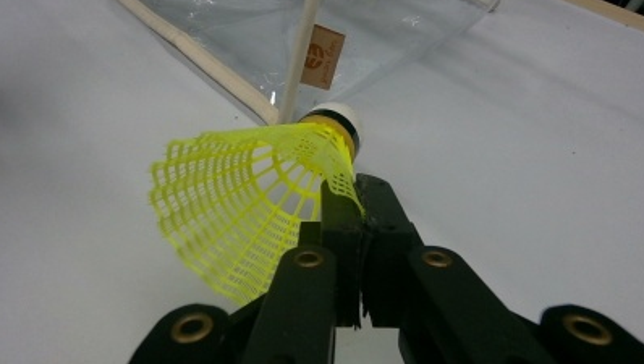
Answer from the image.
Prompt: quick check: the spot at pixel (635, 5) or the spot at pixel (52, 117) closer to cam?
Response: I'd say the spot at pixel (52, 117).

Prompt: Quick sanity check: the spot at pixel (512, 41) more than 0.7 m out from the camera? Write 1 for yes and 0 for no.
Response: 0

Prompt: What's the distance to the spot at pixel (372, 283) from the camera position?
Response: The camera is 0.074 m from the spot at pixel (372, 283).

